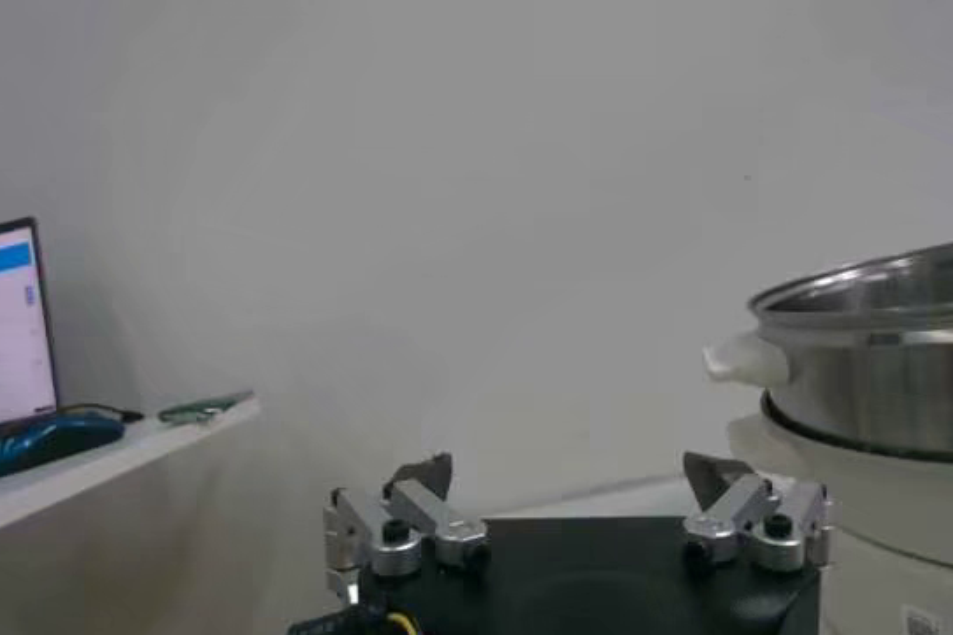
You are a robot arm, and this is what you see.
- How wide does the hand have to open to take the cream-white handle at 750,362?
- Somewhere near 51 millimeters.
